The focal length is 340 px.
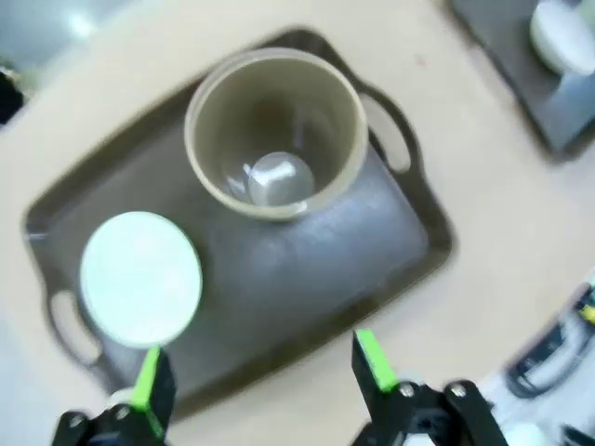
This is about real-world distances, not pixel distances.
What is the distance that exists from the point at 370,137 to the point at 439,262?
14.0cm

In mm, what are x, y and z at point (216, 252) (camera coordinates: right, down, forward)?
(-72, 22, 321)

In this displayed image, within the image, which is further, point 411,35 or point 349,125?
point 411,35

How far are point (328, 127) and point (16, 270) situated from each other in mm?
406

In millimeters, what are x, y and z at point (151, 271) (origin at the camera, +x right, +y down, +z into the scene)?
(-131, 40, 298)

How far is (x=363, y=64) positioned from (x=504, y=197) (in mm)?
213

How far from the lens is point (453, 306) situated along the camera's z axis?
1.054ft

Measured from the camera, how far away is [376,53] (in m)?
0.329

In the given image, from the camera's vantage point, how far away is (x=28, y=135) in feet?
1.084

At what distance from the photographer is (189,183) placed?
323 mm

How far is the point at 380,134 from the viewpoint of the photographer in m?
0.326

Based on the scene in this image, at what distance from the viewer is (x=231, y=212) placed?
1.056 feet

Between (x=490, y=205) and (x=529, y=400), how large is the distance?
16.96 inches

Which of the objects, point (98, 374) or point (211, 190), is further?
point (98, 374)

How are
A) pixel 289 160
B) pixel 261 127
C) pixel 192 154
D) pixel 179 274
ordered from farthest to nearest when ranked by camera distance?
pixel 289 160
pixel 179 274
pixel 261 127
pixel 192 154

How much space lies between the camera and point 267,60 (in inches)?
6.35

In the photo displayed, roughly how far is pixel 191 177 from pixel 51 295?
20.6 centimetres

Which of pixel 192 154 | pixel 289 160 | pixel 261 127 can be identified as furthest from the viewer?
pixel 289 160

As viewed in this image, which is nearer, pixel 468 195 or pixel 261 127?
pixel 261 127

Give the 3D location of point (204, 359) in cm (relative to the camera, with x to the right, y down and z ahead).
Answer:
(-8.7, 13.2, 31.9)

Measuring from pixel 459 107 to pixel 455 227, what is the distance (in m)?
0.135

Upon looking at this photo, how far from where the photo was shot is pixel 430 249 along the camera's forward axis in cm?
31.6

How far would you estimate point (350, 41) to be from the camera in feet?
1.081
